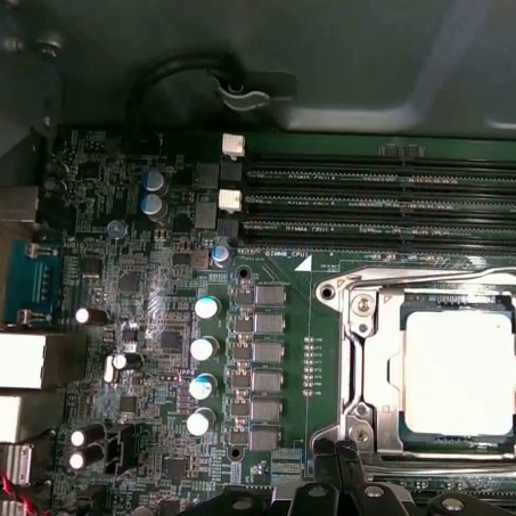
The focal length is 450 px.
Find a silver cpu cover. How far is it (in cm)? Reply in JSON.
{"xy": [455, 363], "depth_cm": 16.0}
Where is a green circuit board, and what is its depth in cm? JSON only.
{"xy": [146, 276], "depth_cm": 17.2}
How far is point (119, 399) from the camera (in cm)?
16.6
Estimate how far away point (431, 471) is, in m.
0.16
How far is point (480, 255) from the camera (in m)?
0.17
